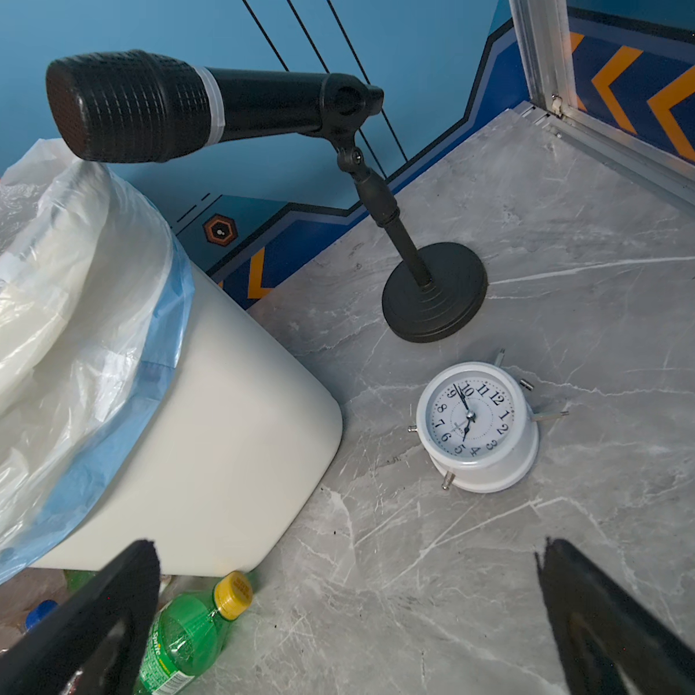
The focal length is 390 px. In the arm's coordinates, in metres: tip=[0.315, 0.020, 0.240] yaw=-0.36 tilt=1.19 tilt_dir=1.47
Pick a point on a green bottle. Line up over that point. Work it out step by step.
Green bottle: pixel (189, 631)
Going straight down, the gripper lands at: (534, 615)
Gap right in the image ≈ -0.262 m
Gap up in the image ≈ -0.001 m
Image right, in the arm's axes = (cos(yaw), sin(yaw)) = (cos(-0.36), sin(-0.36)) = (0.936, -0.352)
Image up, in the arm's axes = (-sin(yaw), cos(yaw)) = (0.352, 0.936)
Move = gap right × image right + gap up × image up = -0.262 × (0.936, -0.352) + (-0.001) × (0.352, 0.936) = (-0.246, 0.091) m
Target = tip + move = (0.315, 0.020) + (-0.246, 0.091) = (0.069, 0.111) m
Distance to move = √((-0.246)² + 0.091²) = 0.262 m
Already lined up (within 0.02 m)? 0.262 ≥ 0.02, so no
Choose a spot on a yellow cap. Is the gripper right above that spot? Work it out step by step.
Yellow cap: pixel (231, 589)
Going straight down, the gripper lands at: (534, 615)
Gap right in the image ≈ -0.228 m
Gap up in the image ≈ 0.024 m
Image right, in the arm's axes = (cos(yaw), sin(yaw)) = (cos(-0.36), sin(-0.36)) = (0.936, -0.352)
Image up, in the arm's axes = (-sin(yaw), cos(yaw)) = (0.352, 0.936)
Move = gap right × image right + gap up × image up = -0.228 × (0.936, -0.352) + 0.024 × (0.352, 0.936) = (-0.205, 0.103) m
Target = tip + move = (0.315, 0.020) + (-0.205, 0.103) = (0.110, 0.123) m
Distance to move = √((-0.205)² + 0.103²) = 0.229 m
Lined up (within 0.02 m)? 0.229 ≥ 0.02, so no
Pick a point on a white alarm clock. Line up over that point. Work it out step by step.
White alarm clock: pixel (475, 425)
Going straight down, the gripper lands at: (534, 615)
Gap right in the image ≈ -0.005 m
Gap up in the image ≈ 0.109 m
Image right, in the arm's axes = (cos(yaw), sin(yaw)) = (cos(-0.36), sin(-0.36)) = (0.936, -0.352)
Image up, in the arm's axes = (-sin(yaw), cos(yaw)) = (0.352, 0.936)
Move = gap right × image right + gap up × image up = -0.005 × (0.936, -0.352) + 0.109 × (0.352, 0.936) = (0.034, 0.104) m
Target = tip + move = (0.315, 0.020) + (0.034, 0.104) = (0.349, 0.124) m
Distance to move = √(0.034² + 0.104²) = 0.109 m
Already lined up (within 0.02 m)? 0.109 ≥ 0.02, so no
